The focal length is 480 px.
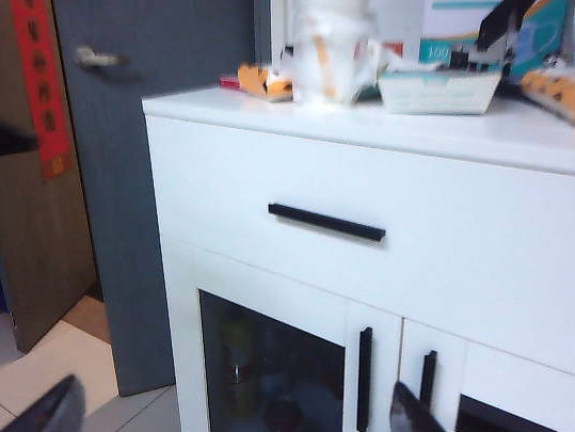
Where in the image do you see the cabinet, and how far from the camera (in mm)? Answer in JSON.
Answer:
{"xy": [413, 225], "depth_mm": 489}

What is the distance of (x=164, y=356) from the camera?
1.67 m

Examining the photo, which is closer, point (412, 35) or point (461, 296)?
point (461, 296)

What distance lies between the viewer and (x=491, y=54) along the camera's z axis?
2.353 ft

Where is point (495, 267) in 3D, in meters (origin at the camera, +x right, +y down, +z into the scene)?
(0.192, 0.047, 0.453)

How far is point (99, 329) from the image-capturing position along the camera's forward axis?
6.703 ft

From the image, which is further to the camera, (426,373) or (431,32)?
(431,32)

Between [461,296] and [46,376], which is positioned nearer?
[461,296]

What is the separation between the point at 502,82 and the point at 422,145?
0.28 metres

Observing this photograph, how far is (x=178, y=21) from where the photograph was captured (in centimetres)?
117.4

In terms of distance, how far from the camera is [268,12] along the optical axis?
1144mm

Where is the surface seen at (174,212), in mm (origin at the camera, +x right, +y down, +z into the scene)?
(-167, -5, 713)

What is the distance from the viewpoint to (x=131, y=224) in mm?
1421

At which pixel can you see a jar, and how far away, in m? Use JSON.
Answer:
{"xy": [330, 49], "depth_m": 0.556}

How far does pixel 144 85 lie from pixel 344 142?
0.88 metres

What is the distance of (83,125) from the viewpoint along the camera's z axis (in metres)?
1.29

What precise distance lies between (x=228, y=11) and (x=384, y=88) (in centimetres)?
77.7

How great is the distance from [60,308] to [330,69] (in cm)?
192.9

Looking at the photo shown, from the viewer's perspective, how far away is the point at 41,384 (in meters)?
1.76
